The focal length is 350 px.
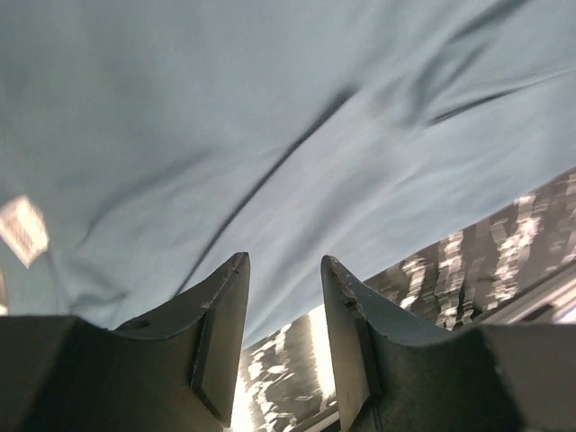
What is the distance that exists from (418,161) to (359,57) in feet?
0.333

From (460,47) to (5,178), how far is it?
1.004 ft

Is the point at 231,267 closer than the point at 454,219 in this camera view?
Yes

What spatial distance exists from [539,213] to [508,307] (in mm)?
127

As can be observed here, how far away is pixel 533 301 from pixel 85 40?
1.872 feet

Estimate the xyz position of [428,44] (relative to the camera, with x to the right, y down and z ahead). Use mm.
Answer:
(101, -127, 252)

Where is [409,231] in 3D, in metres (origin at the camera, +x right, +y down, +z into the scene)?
(0.103, 0.011, 0.302)

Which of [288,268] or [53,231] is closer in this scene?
[53,231]

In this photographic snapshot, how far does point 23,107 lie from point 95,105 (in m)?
0.029

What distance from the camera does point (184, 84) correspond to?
183 mm

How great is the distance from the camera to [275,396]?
291mm

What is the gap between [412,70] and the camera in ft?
0.827

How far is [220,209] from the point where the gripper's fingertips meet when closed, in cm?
8.1

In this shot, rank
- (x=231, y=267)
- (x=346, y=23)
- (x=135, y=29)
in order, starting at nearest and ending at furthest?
(x=231, y=267)
(x=135, y=29)
(x=346, y=23)

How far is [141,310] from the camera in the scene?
0.211 meters

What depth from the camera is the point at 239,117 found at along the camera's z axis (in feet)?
0.665

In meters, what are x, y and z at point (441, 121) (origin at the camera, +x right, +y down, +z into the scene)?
(0.124, -0.079, 0.283)

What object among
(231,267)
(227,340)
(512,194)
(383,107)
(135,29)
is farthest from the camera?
(512,194)

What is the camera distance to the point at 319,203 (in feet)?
0.822

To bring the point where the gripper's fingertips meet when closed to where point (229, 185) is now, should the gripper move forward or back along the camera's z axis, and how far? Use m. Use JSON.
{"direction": "forward", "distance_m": 0.064}

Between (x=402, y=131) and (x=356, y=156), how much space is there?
0.045 m

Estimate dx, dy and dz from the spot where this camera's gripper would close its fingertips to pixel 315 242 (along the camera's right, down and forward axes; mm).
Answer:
(21, -2, 110)

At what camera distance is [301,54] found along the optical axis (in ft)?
0.683

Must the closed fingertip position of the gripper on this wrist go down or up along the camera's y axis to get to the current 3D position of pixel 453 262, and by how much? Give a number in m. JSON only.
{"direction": "down", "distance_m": 0.024}

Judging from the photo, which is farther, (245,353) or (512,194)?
(512,194)

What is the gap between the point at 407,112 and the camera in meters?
0.262

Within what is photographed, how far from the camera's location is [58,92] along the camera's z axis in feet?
0.521
